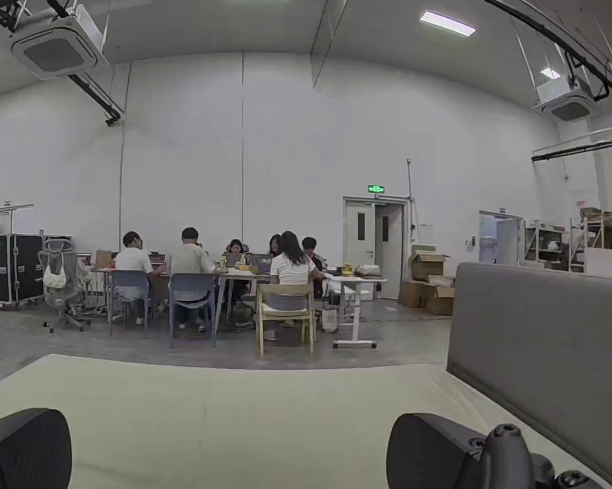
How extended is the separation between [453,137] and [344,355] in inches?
250.10

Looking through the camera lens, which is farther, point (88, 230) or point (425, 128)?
point (425, 128)

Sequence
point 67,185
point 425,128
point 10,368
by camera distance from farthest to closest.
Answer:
point 425,128 → point 67,185 → point 10,368

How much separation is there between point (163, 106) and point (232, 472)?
264.53 inches

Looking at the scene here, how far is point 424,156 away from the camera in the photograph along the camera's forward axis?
21.963ft

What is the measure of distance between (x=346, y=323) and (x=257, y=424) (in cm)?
347.3

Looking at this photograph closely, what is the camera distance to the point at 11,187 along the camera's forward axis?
4798mm

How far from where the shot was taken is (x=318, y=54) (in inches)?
221.81

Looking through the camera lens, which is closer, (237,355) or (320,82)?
(237,355)

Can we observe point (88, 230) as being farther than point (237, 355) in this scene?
Yes

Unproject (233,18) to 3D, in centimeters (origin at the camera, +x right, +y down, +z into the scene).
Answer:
(-109.5, -439.1, 476.3)

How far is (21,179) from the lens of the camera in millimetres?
4860

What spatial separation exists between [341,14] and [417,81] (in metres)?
3.64

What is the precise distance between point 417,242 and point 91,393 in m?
6.67

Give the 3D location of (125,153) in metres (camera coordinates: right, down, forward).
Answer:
(-3.639, -1.998, 5.417)

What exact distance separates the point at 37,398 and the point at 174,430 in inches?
21.52

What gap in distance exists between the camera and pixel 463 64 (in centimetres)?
613.5

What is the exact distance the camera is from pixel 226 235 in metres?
5.80

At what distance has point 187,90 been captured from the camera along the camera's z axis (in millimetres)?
5690

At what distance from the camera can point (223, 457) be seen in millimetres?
641

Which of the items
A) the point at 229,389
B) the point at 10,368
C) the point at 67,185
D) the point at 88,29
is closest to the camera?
the point at 229,389

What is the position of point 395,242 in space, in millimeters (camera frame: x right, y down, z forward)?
(2005, -57, 6739)

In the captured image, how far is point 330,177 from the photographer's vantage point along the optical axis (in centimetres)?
623.4
